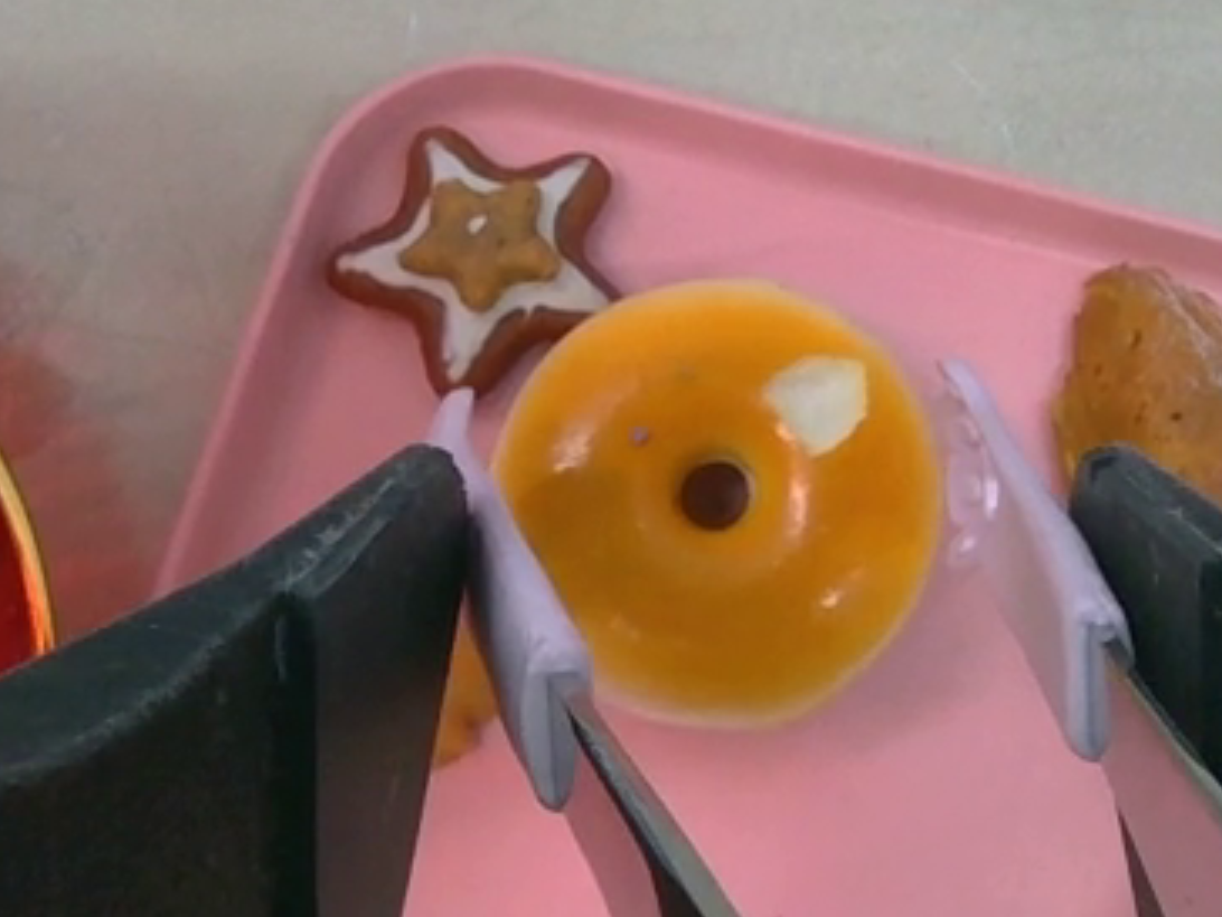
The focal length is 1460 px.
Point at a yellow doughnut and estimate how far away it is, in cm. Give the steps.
Position in the image: (720, 465)
Edges: (634, 297), (837, 688)
Size in the image = sqrt((837 - 634)**2 + (688 - 297)**2) = 441 px
Physical size ~ 6.8 cm
Distance from the camera = focal length * physical size / size in the image = 1460 * 6.8 / 441 = 22.5 cm
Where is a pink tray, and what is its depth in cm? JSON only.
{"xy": [908, 841], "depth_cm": 24.0}
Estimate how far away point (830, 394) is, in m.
0.228
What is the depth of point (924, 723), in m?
0.246
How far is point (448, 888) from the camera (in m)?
0.230
